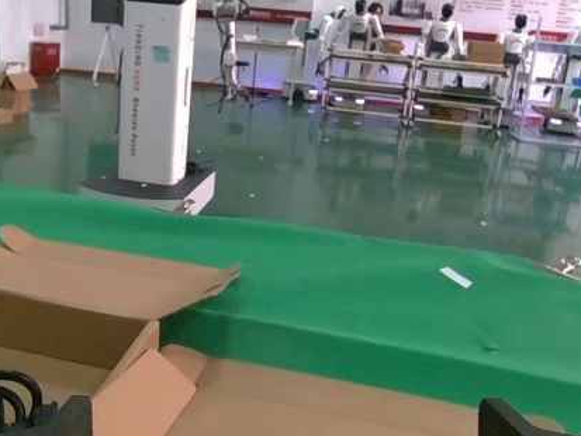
Where along the depth axis is pixel [277, 139], counting from the camera (millimetres)? Digits only.
4876
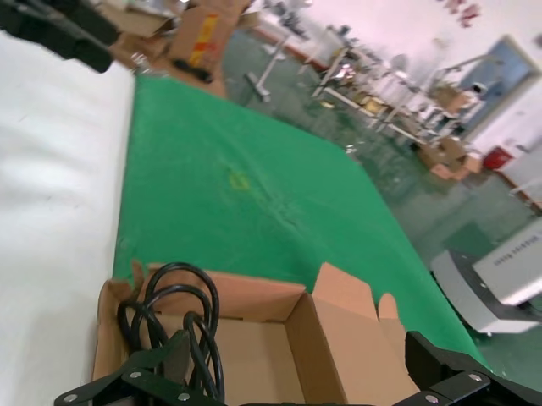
Where along the depth axis is pixel [324, 217], counting from the camera (millimetres)? Digits only.
613
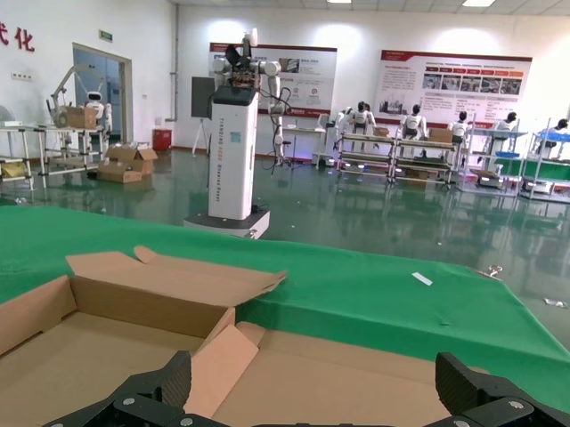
Where along the depth axis is pixel [37, 262], counting from the camera (millimetres)? Digits only.
619
